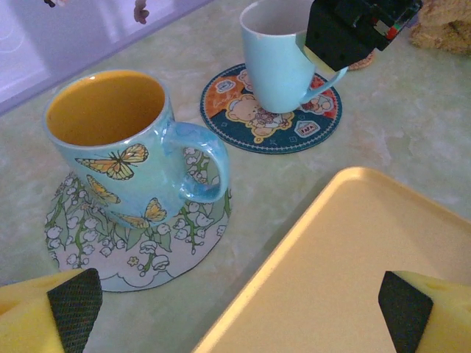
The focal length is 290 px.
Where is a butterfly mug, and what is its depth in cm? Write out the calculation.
Pixel: (110, 124)
Edges: (88, 75), (183, 205)
Apparent span = √((183 - 88)² + (205 - 75)²) = 161 px
True span ≈ 13.3 cm
Distance = focal length · true span / apparent span = 290 · 13.3 / 161 = 24.0 cm
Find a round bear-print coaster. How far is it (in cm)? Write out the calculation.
Pixel: (228, 106)
Edges: (202, 95), (333, 130)
Apparent span = √((333 - 202)² + (130 - 95)²) = 136 px
True span ≈ 17.4 cm
Distance = focal length · true span / apparent span = 290 · 17.4 / 136 = 37.1 cm
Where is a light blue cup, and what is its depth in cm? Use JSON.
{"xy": [274, 25], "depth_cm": 33.0}
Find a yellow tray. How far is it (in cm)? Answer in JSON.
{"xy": [310, 301], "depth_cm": 22.8}
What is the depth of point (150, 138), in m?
0.189
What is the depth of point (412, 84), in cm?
39.7
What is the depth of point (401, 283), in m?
0.085
